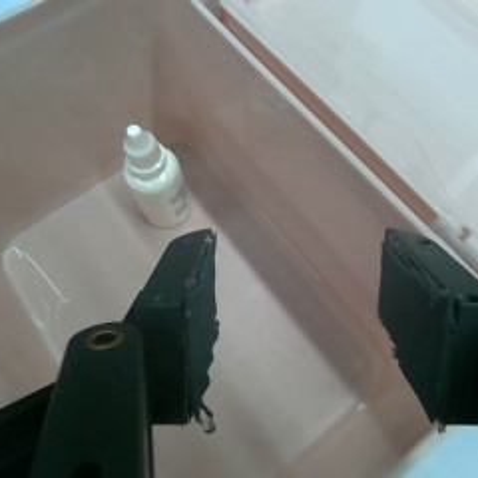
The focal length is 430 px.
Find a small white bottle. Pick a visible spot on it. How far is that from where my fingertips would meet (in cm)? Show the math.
Where the fingertips would meet: at (296, 263), depth ≈ 11.2 cm
Small white bottle: at (152, 168), depth ≈ 22.1 cm
Forward = object depth − fingertip depth = 22.1 − 11.2 = 10.9 cm
Right of the fingertips ≈ -6.5 cm
Down from the fingertips ≈ -4.2 cm
Total distance = √(forward² + right² + down²) = √(10.9² + (-6.5)² + (-4.2)²) = 13.4 cm
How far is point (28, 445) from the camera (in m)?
0.061
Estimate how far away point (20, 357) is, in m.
0.241
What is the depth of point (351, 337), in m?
0.247
